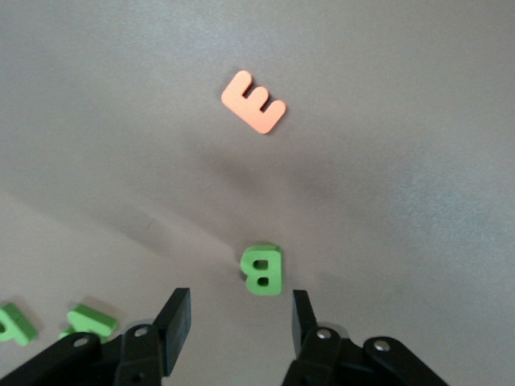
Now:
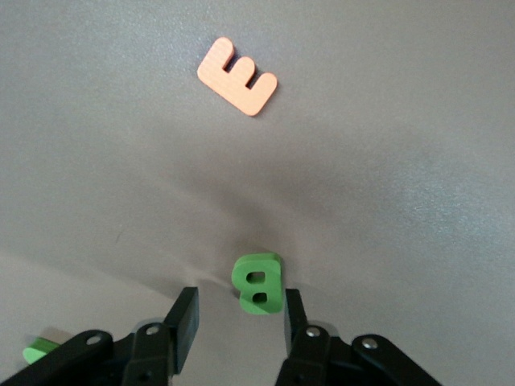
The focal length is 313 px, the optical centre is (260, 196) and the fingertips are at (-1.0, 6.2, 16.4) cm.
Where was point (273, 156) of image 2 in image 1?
[280, 165]
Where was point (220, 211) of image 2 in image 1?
[234, 209]
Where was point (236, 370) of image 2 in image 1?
[241, 341]
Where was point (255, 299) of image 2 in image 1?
[259, 283]
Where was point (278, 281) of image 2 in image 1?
[279, 268]
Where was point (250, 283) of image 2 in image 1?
[255, 269]
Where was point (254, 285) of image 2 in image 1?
[259, 271]
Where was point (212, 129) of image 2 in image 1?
[231, 142]
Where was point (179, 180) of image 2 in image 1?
[201, 181]
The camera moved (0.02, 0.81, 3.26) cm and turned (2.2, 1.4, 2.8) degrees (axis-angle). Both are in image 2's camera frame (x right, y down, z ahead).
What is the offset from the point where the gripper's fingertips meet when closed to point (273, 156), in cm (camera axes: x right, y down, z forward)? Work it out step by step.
Same point in image 1: (280, 165)
Lens distortion: small
Without the rotation = (280, 165) rotated by (-2.2, -1.4, -2.8) degrees = (271, 176)
Disparity in y = 176 − 156 = 20 px
Pixels from centre = 176 − 196 = -20 px
Depth = (focal length × move down − pixels from centre × move ahead) ÷ disparity = (313 × 0.81 − (-20) × 3.26) ÷ 20 = (253.53 − (-65.2)) ÷ 20 = 318.73 ÷ 20 = 15.9 cm
Right of the camera = (x − centre x) × depth ÷ focal length = (273 − 260) × 15.9 ÷ 313 = 0.7 cm
Down from the camera = (y − centre y) × depth ÷ focal length = (156 − 196) × 15.9 ÷ 313 = -2.0 cm
Offset = (right, down, depth) − fingertips = (0.7, -2.0, 15.9) − (-1.0, 6.2, 16.4) = (1.7, -8.2, -0.5) cm
Would closing now pinch that exact spot? no
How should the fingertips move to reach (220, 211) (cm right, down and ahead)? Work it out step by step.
Same point in image 1: (234, 209)
Lens distortion: small, but the point shifts too little to triangulate reliably
Estimated depth ≈ 15.7 cm
Right of the camera = (x − centre x) × depth ÷ focal length = (220 − 260) × 15.7 ÷ 313 = -2.0 cm
Down from the camera = (y − centre y) × depth ÷ focal length = (211 − 196) × 15.7 ÷ 313 = 0.8 cm
Offset = (right, down, depth) − fingertips = (-2.0, 0.8, 15.7) − (-1.0, 6.2, 16.4) = (-1.0, -5.4, -0.7) cm
Would closing now pinch that exact spot? no
